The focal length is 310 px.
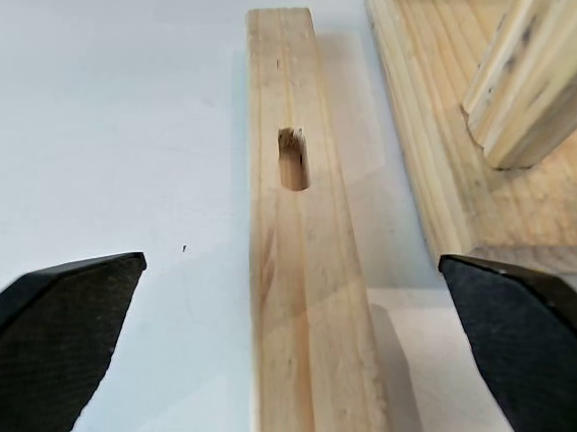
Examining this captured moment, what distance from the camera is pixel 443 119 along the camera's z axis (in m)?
0.149

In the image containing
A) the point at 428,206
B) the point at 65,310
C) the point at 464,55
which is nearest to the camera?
the point at 65,310

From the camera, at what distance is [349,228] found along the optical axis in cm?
11.4

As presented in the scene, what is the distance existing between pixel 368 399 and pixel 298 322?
29 mm

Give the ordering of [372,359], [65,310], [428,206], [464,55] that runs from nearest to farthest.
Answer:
[65,310] → [372,359] → [428,206] → [464,55]

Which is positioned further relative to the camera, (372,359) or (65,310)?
(372,359)

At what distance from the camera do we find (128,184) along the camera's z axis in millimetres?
144

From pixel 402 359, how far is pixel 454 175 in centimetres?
7.8

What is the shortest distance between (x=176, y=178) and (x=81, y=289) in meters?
0.083

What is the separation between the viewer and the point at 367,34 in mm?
218

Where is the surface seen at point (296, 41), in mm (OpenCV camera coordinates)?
(4, -94, 175)

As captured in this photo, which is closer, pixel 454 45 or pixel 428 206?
pixel 428 206

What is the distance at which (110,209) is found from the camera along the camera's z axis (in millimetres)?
136

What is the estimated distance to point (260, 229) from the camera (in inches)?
4.36

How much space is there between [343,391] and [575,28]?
0.425 ft

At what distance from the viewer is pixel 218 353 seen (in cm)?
10.7

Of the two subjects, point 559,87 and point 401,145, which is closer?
point 559,87

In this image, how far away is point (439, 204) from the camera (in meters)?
0.131

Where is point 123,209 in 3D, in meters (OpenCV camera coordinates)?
(-0.073, -0.002, 0.137)

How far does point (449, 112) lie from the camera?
0.152 meters

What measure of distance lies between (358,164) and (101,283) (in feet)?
0.403

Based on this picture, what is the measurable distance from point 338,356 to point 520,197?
99 mm

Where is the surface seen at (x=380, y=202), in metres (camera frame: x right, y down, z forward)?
(0.043, -0.006, 0.144)
